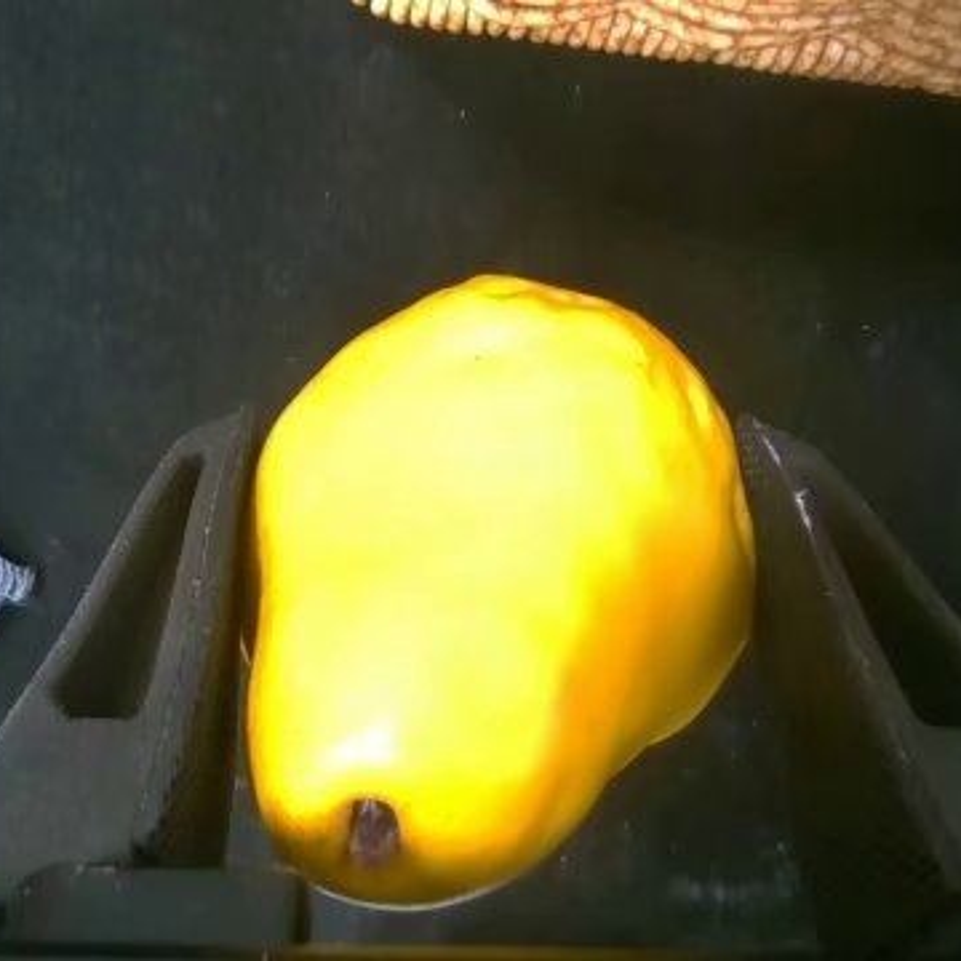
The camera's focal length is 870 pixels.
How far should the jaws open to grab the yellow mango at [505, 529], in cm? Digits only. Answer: 6
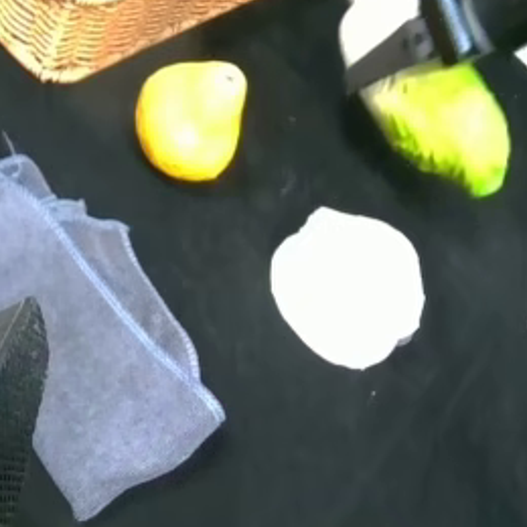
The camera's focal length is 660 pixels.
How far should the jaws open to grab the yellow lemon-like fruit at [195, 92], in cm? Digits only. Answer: 7
